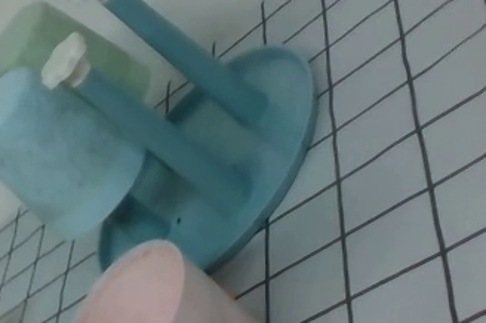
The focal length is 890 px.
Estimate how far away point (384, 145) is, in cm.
46.5
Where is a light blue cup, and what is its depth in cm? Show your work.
Location: (62, 157)
Edges: (15, 192), (89, 105)
Size in the image = sqrt((89 - 15)**2 + (192 - 105)**2) = 114 px
Real size ~ 6.7 cm
Depth = focal length * real size / size in the image = 890 * 6.7 / 114 = 52.3 cm
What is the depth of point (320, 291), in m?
0.44
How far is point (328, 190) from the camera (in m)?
0.48
